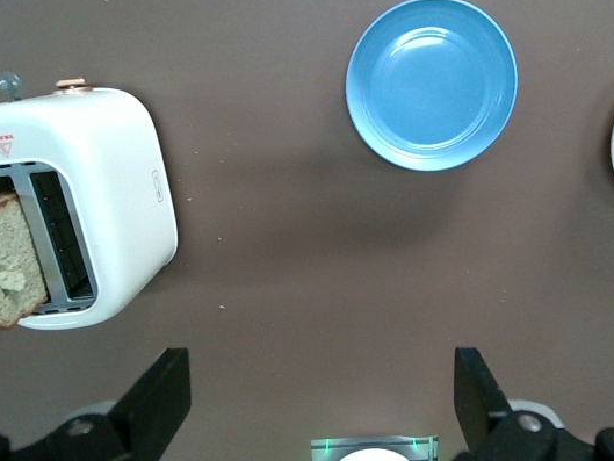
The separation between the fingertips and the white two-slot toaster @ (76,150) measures 0.343 m.
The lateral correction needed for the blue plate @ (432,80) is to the right.
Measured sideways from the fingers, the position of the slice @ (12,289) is 0.287 m left.
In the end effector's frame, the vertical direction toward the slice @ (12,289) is down.
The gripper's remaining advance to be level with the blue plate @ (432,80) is 0.387 m.
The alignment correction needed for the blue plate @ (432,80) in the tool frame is 0.105 m right and 0.156 m up.
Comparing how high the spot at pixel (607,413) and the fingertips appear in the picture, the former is lower.
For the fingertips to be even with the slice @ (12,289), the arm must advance 0.221 m.
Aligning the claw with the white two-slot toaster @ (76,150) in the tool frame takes 0.235 m left and 0.074 m up.
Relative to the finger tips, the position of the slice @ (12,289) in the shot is higher.
